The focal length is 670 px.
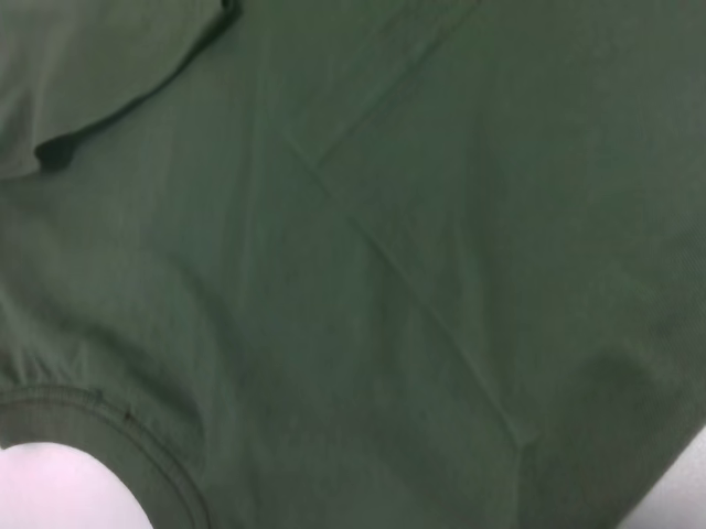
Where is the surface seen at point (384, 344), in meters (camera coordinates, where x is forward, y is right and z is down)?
(0.229, 0.009, 0.027)

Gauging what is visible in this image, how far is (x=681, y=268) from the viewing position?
18.3 centimetres

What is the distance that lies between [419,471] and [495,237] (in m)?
0.08

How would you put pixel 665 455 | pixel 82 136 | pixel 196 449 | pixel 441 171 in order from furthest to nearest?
pixel 82 136
pixel 196 449
pixel 441 171
pixel 665 455

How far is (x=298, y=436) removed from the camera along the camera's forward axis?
24.5 centimetres

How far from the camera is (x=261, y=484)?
0.827 ft

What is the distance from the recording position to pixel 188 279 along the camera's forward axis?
0.919 ft

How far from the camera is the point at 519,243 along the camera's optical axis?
0.21m

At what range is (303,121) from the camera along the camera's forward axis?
257 millimetres

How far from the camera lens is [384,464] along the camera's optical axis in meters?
0.23

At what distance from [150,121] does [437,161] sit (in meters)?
0.15

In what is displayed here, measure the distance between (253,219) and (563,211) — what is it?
12.1 centimetres

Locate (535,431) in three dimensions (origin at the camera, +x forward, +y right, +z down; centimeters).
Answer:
(20.0, 5.2, 4.9)

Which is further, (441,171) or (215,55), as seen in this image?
(215,55)

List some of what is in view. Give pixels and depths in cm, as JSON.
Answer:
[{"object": "navy green shirt", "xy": [441, 276], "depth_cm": 22.0}]

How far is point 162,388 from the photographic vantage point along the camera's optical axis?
0.28 meters

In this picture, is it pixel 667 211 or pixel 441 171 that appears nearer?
pixel 667 211

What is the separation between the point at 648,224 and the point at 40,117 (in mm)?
296
